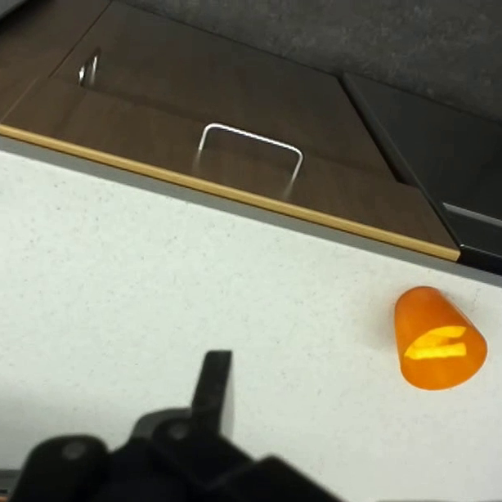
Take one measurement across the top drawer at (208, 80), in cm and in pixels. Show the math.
Physical size ≈ 44.7 cm
Edge pixels: (83, 38), (370, 136)
Size in the image = sqrt((370 - 83)^2 + (136 - 38)^2) = 303 px
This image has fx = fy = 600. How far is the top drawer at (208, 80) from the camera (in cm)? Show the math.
Distance = focal length * physical size / size in the image = 600 * 44.7 / 303 = 88.5 cm
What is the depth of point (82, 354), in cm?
61.3
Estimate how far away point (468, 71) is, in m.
1.336
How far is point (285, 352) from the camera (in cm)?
63.1
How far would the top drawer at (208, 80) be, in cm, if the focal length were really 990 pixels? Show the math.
Distance = focal length * physical size / size in the image = 990 * 44.7 / 303 = 146.0 cm
